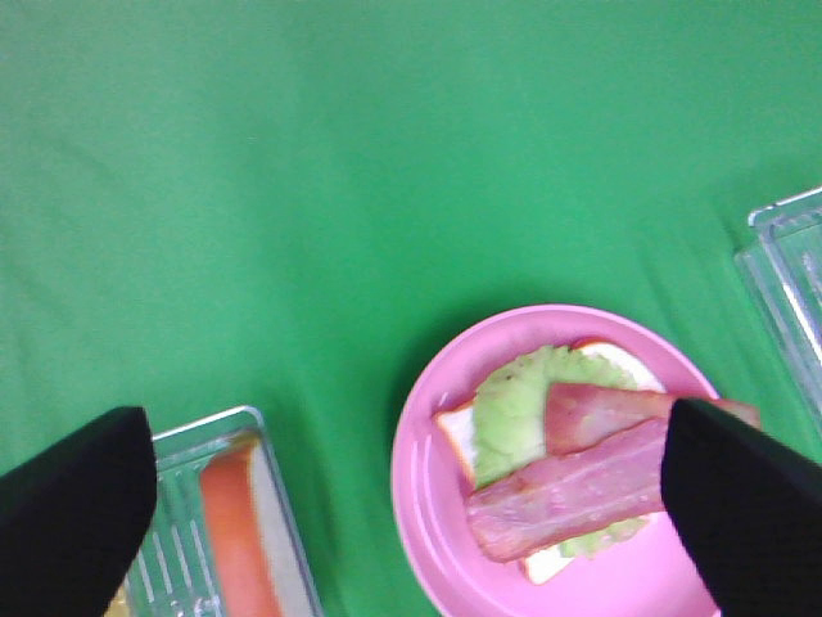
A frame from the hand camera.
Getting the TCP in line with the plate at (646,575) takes 144 mm to the right and 227 mm down.
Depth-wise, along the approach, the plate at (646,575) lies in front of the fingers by 190 mm.
